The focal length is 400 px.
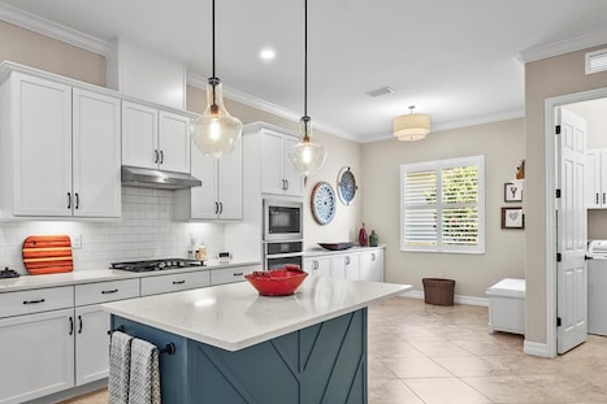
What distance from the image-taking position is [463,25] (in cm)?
367

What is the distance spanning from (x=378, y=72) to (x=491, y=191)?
3.12m

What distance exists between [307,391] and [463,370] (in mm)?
2093

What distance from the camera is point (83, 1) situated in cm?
294

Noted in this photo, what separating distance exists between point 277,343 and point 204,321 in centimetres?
50

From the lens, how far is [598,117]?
5499mm

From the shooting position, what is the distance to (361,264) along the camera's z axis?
6692 mm

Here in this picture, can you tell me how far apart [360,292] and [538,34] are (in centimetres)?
308

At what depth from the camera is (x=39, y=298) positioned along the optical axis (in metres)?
2.56

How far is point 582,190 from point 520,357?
197 centimetres

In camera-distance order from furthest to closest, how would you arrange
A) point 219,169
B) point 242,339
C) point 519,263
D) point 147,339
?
point 519,263, point 219,169, point 147,339, point 242,339

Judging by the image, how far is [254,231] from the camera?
4592 millimetres

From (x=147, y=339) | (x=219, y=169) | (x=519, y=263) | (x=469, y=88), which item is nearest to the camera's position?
(x=147, y=339)

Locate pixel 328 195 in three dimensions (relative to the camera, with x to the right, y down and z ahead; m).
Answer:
(0.39, -0.10, 6.80)

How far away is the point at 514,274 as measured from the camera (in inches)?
250

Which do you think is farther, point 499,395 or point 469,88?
point 469,88

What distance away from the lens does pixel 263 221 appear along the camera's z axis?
4626mm

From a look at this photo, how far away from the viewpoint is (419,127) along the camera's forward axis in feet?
18.2

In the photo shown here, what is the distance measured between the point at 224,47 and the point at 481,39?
2369 millimetres

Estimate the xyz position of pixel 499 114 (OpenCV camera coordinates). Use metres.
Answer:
(2.92, -1.29, 6.51)

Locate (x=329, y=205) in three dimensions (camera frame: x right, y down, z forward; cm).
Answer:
(41, 8, 681)

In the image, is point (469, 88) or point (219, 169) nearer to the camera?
point (219, 169)

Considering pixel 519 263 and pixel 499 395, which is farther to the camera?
pixel 519 263
